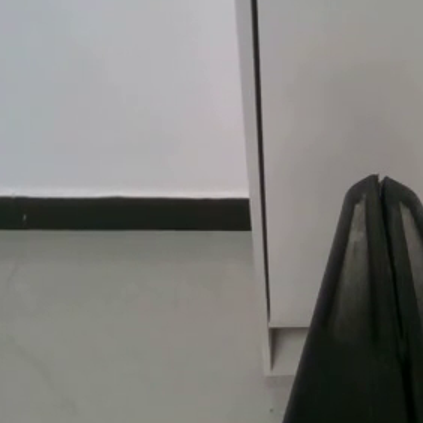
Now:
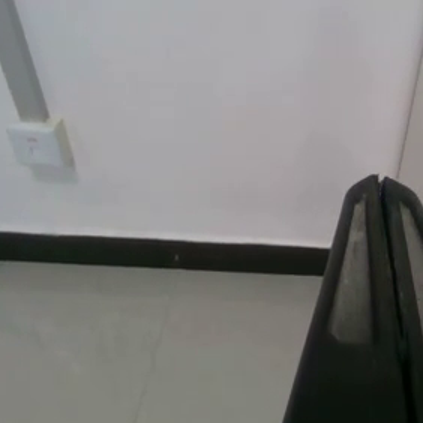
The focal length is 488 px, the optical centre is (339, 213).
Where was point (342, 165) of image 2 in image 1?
[187, 89]
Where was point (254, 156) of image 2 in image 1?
[69, 81]
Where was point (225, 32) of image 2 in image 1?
out of view
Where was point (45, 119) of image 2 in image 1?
out of view
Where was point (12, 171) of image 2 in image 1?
out of view
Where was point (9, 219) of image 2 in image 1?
out of view
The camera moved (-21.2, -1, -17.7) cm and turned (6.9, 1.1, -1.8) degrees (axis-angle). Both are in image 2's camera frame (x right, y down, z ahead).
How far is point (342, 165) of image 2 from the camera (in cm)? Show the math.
In image 1: (187, 89)
Lens distortion: small
Corrected for the turn = (187, 89) rotated by (-6.9, -1.1, 1.8) degrees = (183, 145)
Disparity in x = 183 - 342 = -159 px
Pixels from centre = 183 - 339 = -156 px
Depth = (focal length * move right - pixels from centre * move ahead) / disparity = (488 * (-21.2) - (-156) * (-17.7)) / (-159) = (-10345.6 - 2761.2) / (-159) = -13106.8 / (-159) = 82.4 cm
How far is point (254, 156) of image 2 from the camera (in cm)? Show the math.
In image 1: (69, 81)
Lens distortion: small
Corrected for the turn = (69, 81) rotated by (-6.9, -1.1, 1.8) degrees = (67, 133)
Disparity in x = 67 - 254 = -187 px
Pixels from centre = 67 - 339 = -272 px
Depth = (focal length * move right - pixels from centre * move ahead) / disparity = (488 * (-21.2) - (-272) * (-17.7)) / (-187) = (-10345.6 - 4814.4) / (-187) = -15160 / (-187) = 81.1 cm
